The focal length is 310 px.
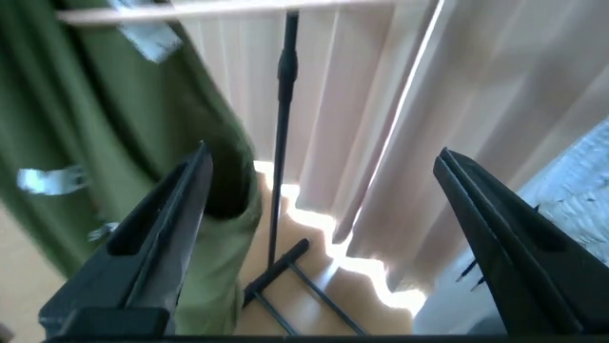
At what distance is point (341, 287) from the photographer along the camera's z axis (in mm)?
1026

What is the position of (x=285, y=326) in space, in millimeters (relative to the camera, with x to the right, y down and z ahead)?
(-50, 470, 930)

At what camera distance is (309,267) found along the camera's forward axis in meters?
1.061

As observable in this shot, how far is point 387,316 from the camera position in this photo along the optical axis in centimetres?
97.4

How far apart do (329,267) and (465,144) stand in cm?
62.8

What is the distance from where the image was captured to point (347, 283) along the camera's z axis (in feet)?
3.392

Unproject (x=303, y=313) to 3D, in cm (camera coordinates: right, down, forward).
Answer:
(0.2, 44.8, 96.6)

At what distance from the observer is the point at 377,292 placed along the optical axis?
1020 millimetres

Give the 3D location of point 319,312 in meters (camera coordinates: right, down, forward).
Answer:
(0.054, 0.444, 0.970)

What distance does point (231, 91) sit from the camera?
1078mm

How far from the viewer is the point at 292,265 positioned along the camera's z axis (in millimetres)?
1058

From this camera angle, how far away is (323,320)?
0.955 meters

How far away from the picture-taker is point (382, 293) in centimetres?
101.9
